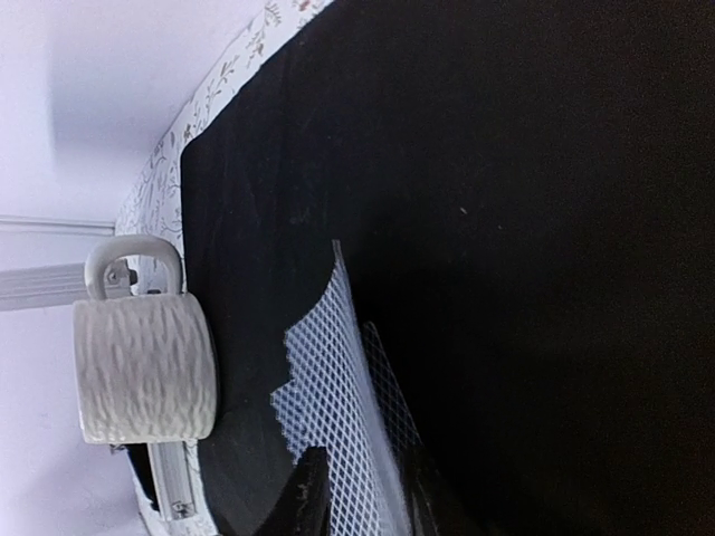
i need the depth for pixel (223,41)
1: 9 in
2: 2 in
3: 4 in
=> 1: 9 in
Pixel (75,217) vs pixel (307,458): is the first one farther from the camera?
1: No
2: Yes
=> 2: Yes
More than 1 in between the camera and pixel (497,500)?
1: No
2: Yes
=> 2: Yes
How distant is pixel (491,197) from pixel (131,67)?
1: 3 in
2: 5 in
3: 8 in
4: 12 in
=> 4: 12 in
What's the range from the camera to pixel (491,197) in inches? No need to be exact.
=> 3 in
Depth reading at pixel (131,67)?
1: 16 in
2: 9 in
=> 2: 9 in
